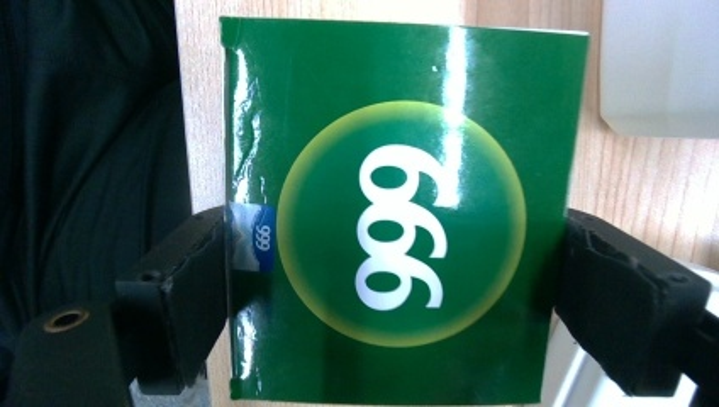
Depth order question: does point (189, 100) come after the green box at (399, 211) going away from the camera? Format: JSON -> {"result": true}
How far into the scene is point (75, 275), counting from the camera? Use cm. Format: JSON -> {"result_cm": 24.6}
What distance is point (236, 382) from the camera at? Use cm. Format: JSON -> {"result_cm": 7.9}
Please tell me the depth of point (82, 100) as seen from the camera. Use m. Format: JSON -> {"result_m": 0.223}
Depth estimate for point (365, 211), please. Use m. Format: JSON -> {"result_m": 0.072}
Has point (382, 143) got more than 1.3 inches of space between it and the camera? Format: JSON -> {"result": true}
